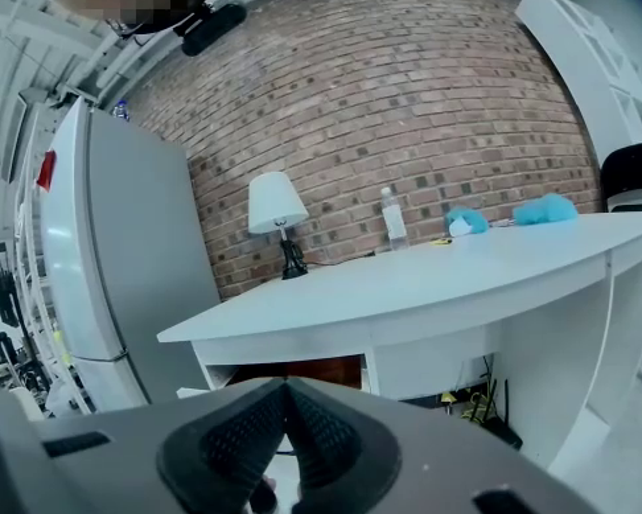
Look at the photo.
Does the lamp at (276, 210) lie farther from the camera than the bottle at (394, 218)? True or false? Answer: False
